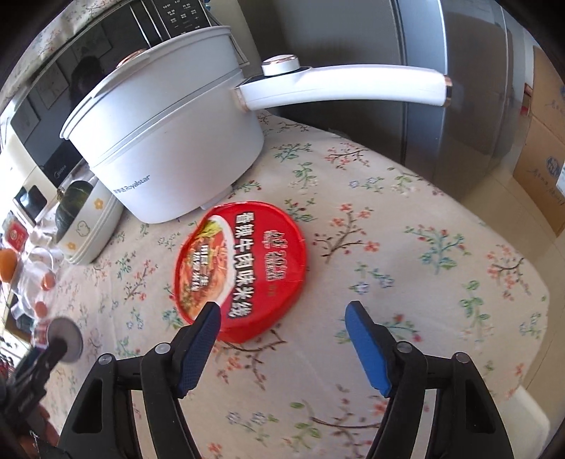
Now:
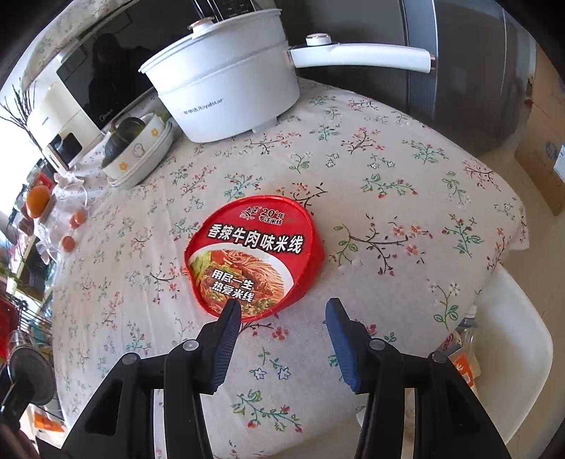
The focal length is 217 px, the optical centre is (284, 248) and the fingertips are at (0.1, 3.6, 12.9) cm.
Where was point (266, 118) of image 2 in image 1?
[216, 191]
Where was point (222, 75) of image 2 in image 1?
[148, 137]
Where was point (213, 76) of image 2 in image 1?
[139, 140]
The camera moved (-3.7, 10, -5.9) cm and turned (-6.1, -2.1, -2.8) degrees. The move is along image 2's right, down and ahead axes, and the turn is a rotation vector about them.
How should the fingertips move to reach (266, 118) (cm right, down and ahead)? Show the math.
Match in image 1: (216, 191)
Lens distortion: too large to triangulate
Depth by eye ≈ 27.1 cm
Right of the camera ≈ -2.5 cm
Down from the camera ≈ -18.6 cm
From the fingertips = (right, down, depth) - fingertips = (-2.5, -18.6, 27.1) - (0.1, 3.6, 12.9) = (-2.6, -22.2, 14.2) cm
Would closing now pinch that exact spot? no
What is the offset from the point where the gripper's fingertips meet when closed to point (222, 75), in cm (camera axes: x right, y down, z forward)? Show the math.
Match in image 1: (148, 137)
Lens distortion: too large to triangulate
Depth by eye ≈ 19.3 cm
Right of the camera ≈ -7.5 cm
Down from the camera ≈ -21.1 cm
From the fingertips = (right, down, depth) - fingertips = (-7.5, -21.1, 19.3) - (0.1, 3.6, 12.9) = (-7.6, -24.7, 6.4) cm
Would closing now pinch that exact spot? no
